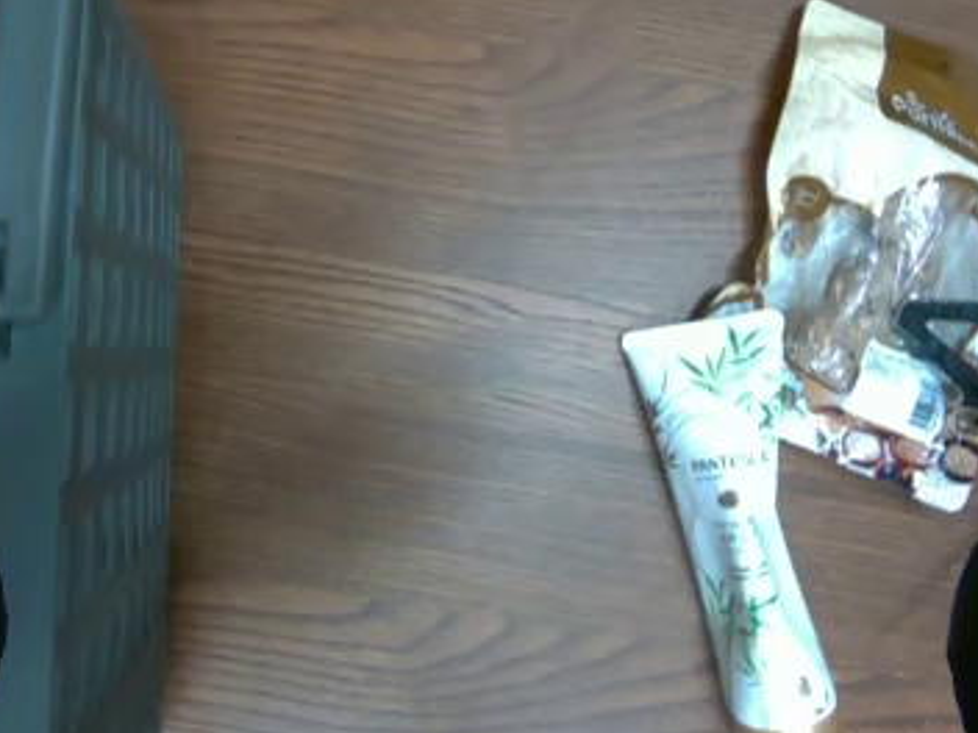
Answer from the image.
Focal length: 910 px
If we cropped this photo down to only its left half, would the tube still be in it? No.
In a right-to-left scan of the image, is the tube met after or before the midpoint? Before.
